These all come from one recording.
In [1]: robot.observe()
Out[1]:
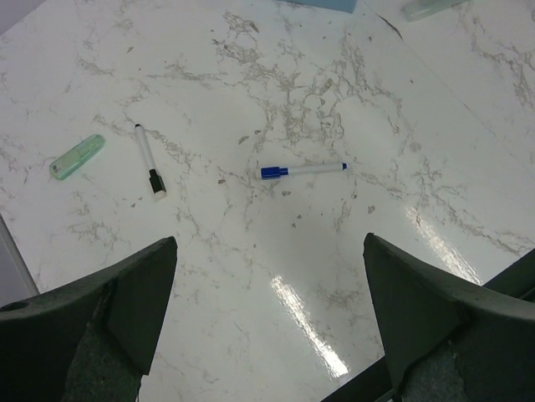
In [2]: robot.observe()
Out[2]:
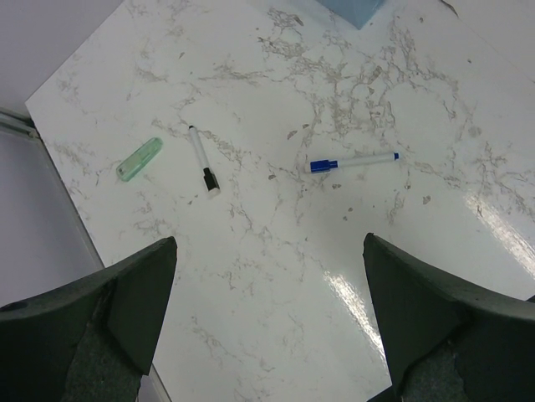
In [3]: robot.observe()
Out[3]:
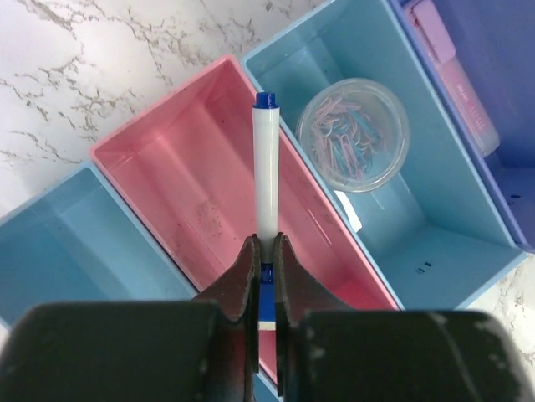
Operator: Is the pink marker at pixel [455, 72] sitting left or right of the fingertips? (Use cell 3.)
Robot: Right, as far as I can tell.
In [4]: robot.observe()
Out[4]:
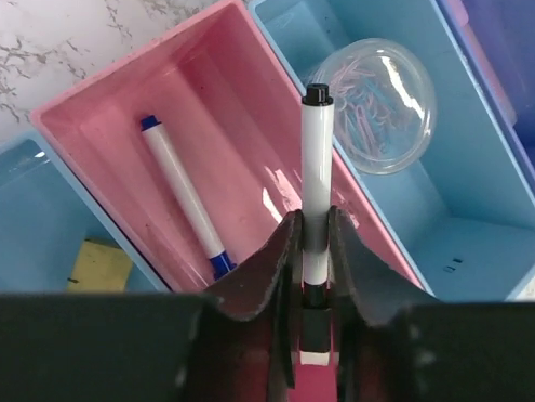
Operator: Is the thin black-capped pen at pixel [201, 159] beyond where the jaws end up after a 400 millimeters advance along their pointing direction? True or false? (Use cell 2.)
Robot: false
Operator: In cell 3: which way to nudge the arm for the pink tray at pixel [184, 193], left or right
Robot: Pretty sure it's left.
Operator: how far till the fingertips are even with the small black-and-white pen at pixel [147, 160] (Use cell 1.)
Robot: 245 millimeters or so.
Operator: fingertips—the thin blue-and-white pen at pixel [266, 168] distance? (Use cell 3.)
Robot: approx 43 millimeters
